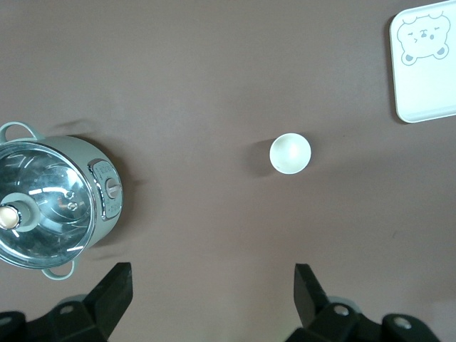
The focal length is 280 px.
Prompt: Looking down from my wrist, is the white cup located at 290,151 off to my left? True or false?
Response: false

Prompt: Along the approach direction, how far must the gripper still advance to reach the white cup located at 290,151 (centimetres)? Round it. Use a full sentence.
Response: In the pointing direction, the distance still to close between the jaws and the white cup located at 290,151 is 41 cm.

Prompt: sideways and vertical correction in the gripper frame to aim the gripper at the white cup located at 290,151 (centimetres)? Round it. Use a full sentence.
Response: The in-plane displacement from the gripper axis to the white cup located at 290,151 amounts to 13 cm to the right and 7 cm up.

